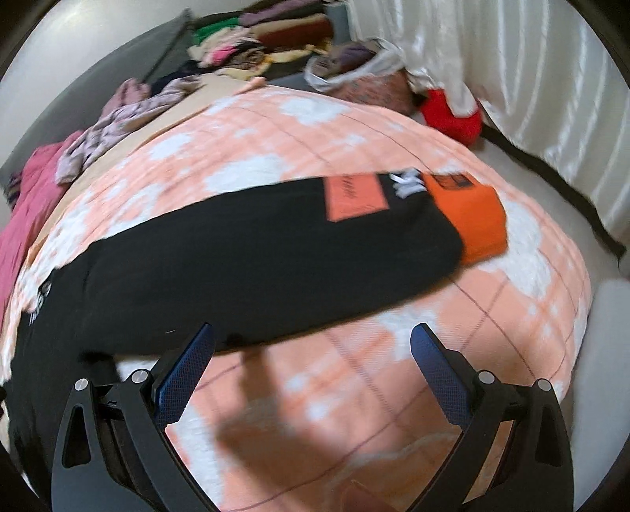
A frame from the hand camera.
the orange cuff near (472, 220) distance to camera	0.119 m
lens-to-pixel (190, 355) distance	0.081 m
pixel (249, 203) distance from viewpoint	0.163 m
